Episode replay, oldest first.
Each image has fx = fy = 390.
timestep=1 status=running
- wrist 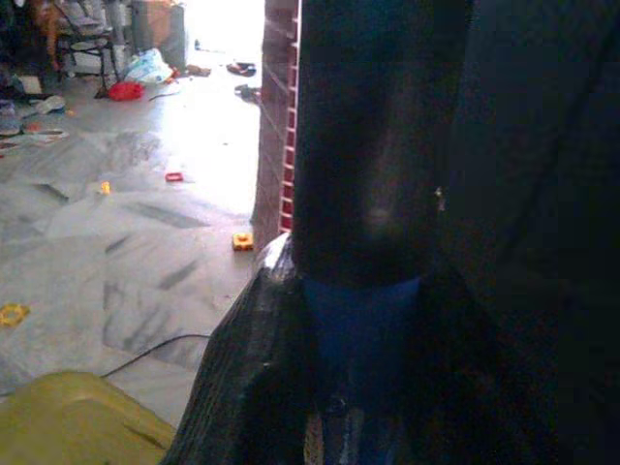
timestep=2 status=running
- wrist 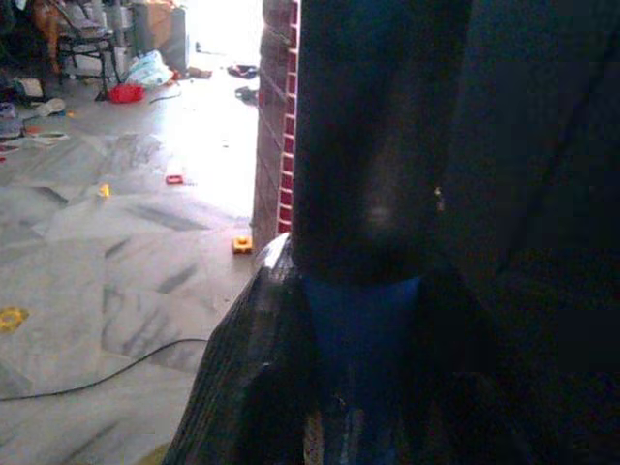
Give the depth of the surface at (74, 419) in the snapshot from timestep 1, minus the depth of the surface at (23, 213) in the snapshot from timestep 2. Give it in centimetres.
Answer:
-66.8 cm
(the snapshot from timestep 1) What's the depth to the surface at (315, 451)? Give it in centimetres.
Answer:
7.1 cm
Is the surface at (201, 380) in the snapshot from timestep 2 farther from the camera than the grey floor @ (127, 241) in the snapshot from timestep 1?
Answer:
no
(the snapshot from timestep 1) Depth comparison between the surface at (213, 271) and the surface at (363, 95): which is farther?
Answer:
the surface at (213, 271)
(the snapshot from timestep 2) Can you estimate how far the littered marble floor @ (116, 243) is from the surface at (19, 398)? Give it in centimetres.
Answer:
42.0 cm
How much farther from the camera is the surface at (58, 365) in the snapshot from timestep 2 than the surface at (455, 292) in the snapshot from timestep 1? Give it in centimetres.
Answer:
66.8 cm
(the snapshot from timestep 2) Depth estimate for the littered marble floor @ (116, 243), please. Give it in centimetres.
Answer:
100.7 cm
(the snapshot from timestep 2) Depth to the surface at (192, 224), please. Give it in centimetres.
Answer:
110.8 cm
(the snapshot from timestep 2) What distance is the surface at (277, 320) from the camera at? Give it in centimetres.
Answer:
6.1 cm
